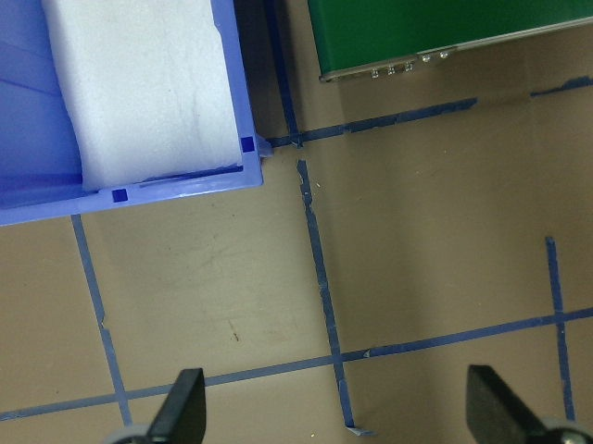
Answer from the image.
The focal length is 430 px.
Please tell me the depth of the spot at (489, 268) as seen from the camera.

450 mm.

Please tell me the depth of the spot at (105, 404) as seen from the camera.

473 mm.

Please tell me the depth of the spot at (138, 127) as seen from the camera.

401 mm.

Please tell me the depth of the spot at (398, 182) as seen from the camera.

438 mm.

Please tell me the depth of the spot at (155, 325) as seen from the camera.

460 mm.

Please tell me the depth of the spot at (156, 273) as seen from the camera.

452 mm.

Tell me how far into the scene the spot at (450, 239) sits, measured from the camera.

445 mm.

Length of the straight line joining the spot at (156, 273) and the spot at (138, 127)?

152 mm.

